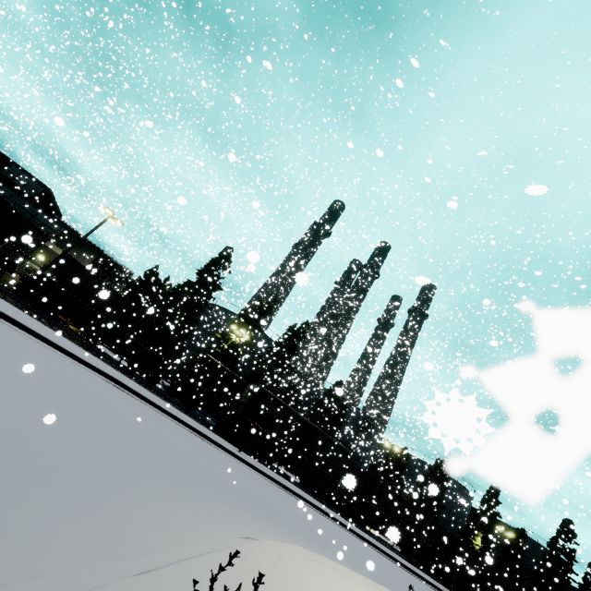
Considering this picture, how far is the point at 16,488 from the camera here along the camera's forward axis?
245cm

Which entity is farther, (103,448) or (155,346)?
(155,346)

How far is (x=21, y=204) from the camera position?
28672mm

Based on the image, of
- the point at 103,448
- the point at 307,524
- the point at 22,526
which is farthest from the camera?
the point at 307,524

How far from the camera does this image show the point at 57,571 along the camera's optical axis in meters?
1.96

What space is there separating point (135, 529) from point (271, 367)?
114 ft

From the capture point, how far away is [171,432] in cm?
1102

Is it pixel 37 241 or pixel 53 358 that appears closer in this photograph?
pixel 53 358

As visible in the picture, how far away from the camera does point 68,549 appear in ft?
7.26

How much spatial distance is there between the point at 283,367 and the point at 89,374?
2664 cm

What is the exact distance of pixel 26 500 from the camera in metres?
2.40

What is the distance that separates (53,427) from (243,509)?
4.79 meters

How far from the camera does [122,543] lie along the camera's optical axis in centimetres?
269

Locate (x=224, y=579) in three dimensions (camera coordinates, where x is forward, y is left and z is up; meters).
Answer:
(2.50, 0.60, -2.41)

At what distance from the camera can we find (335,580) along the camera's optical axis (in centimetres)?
504

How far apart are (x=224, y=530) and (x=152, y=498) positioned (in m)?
1.46

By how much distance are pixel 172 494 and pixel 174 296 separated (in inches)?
1472

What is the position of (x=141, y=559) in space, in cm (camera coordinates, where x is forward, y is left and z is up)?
(250, 130, -223)

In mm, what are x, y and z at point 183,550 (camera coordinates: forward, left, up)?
(3043, 1155, -2629)

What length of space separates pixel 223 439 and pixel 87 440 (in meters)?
21.0

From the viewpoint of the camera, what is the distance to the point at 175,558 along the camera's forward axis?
9.30ft

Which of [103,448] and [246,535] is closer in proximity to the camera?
[103,448]

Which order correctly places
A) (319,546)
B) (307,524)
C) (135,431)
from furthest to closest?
(307,524), (319,546), (135,431)
